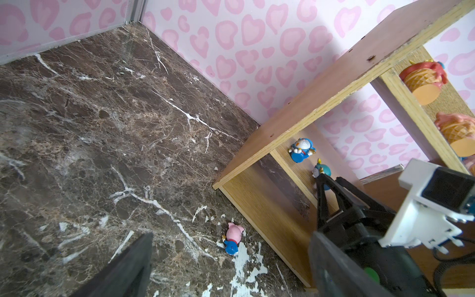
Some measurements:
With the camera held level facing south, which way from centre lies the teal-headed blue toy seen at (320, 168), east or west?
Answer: West.
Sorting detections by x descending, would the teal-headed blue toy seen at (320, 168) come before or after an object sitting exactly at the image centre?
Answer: Before.
